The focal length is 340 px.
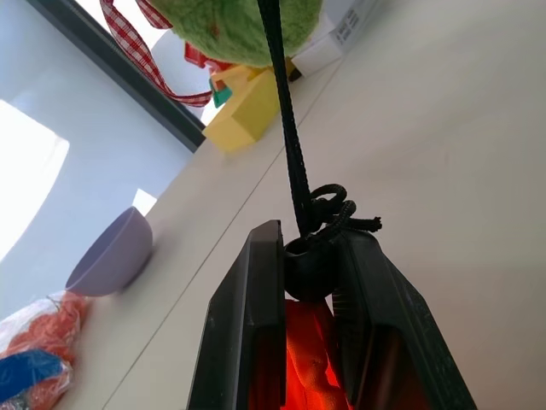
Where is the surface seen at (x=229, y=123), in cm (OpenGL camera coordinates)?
(-5.5, 10.8, -44.4)

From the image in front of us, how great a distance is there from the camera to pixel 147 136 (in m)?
0.913

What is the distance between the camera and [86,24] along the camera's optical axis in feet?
2.687

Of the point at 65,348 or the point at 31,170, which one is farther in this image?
the point at 31,170

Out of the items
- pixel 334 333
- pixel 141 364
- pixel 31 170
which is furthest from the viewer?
pixel 31 170

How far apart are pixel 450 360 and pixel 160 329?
26.9cm

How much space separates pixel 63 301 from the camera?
1.518 ft

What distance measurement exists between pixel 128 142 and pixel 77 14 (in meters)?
0.320

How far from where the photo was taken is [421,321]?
63 mm

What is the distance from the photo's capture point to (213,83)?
0.565 meters

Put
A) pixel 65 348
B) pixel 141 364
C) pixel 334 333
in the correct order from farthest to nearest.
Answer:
pixel 65 348 > pixel 141 364 > pixel 334 333

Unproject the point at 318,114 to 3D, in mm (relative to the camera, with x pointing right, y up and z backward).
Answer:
(49, 95, -351)

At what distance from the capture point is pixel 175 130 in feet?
3.062

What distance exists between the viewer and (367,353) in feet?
0.208

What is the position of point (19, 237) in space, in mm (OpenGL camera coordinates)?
(-547, -70, -722)

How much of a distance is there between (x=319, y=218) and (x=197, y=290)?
0.218 m

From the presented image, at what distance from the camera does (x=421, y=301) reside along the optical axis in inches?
2.64

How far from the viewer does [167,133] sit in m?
0.949

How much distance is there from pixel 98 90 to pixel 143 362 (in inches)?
31.32

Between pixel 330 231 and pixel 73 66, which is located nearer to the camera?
pixel 330 231

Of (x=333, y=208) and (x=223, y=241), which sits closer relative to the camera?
(x=333, y=208)

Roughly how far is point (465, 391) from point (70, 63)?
1006mm

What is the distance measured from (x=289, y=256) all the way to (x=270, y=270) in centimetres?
1.1
